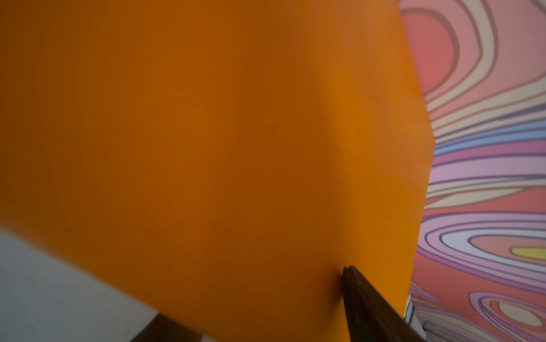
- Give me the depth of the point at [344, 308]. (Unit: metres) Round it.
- 0.09 metres
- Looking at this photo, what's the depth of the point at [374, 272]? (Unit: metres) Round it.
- 0.11 metres
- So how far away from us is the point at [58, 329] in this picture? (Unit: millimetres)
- 113 millimetres
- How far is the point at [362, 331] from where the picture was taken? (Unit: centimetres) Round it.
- 8 centimetres
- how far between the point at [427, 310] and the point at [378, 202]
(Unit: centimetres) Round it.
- 62 centimetres
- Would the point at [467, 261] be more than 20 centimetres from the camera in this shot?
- yes
